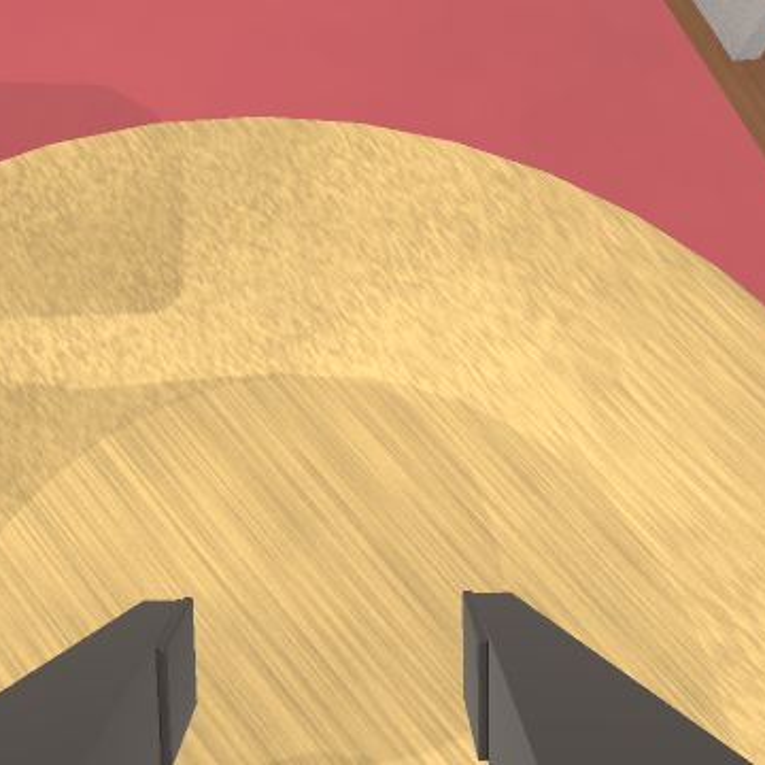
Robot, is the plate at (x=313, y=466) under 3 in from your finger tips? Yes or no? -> Yes
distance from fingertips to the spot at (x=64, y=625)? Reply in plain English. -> The straight-line distance between the gripper tips and the spot at (x=64, y=625) is 1.8 in.
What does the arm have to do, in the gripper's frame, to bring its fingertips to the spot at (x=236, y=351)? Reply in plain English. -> I can touch the spot at (x=236, y=351) with my fingertips by moving 0.8 in to the left, 1.6 in up and 1.8 in forward.
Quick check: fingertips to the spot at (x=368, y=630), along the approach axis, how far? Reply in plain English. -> Along the gripper's pointing direction, the spot at (x=368, y=630) lies ahead of the fingertips by 0.8 in.
